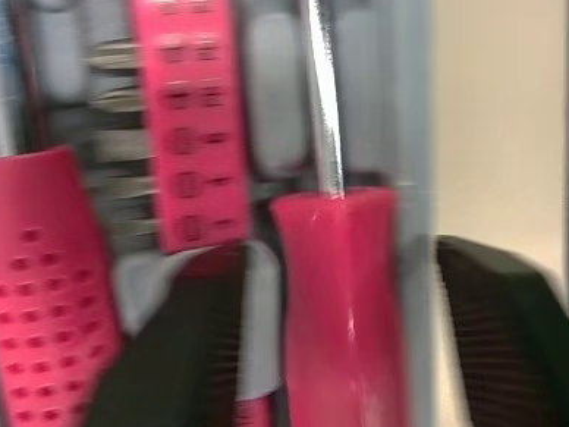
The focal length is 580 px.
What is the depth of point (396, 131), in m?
0.106
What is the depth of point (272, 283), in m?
0.099
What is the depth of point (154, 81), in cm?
9.6
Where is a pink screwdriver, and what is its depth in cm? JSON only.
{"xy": [345, 370], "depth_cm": 9.5}
